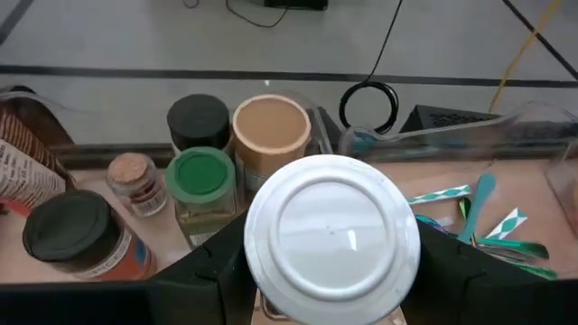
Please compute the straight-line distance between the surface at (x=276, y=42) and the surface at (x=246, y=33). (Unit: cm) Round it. ~21 centimetres
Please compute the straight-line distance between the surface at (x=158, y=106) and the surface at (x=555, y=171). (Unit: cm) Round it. ~151 centimetres
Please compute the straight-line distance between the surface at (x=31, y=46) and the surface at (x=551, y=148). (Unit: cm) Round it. ~221 centimetres
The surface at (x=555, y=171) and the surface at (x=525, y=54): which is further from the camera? The surface at (x=525, y=54)
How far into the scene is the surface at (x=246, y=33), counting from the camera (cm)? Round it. ~186 centimetres
